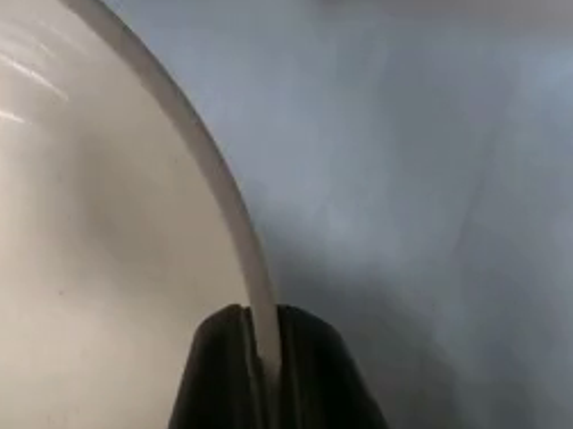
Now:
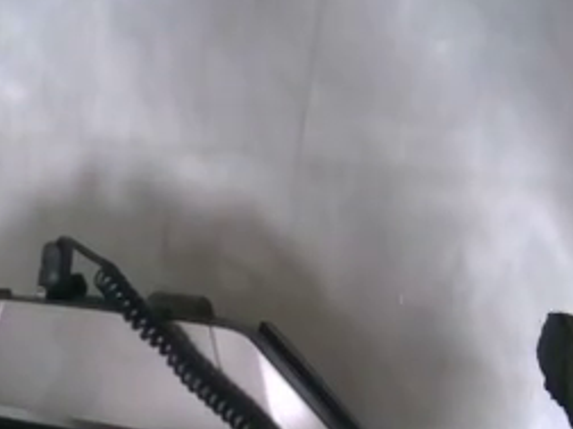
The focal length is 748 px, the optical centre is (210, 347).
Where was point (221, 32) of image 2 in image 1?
[342, 196]
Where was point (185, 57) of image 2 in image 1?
[292, 217]
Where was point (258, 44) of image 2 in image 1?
[386, 219]
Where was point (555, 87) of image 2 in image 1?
out of view
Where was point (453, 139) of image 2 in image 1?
out of view
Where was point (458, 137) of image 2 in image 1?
out of view
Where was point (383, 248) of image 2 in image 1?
out of view
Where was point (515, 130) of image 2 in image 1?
out of view
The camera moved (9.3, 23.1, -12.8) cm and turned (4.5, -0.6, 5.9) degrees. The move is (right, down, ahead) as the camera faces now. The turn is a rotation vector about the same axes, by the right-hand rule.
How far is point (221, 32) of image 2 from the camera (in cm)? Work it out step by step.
Same point in image 1: (342, 196)
Lens distortion: small
Corrected for the turn = (342, 196) rotated by (-4.5, 0.6, -5.9) degrees = (335, 243)
Shift in y = 243 - 32 = 211 px
Pixels from centre = 243 - 347 = -104 px
Depth = (focal length · move down - pixels from centre · move ahead) / shift = (748 · 23.1 - (-104) · (-12.8)) / 211 = (17278.8 - 1331.2) / 211 = 15947.6 / 211 = 75.6 cm
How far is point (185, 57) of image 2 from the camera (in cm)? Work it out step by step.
Same point in image 1: (292, 217)
Lens distortion: small
Corrected for the turn = (292, 217) rotated by (-4.5, 0.6, -5.9) degrees = (288, 269)
Shift in y = 269 - 57 = 212 px
Pixels from centre = 269 - 347 = -78 px
Depth = (focal length · move down - pixels from centre · move ahead) / shift = (748 · 23.1 - (-78) · (-12.8)) / 212 = (17278.8 - 998.4) / 212 = 16280.4 / 212 = 76.8 cm
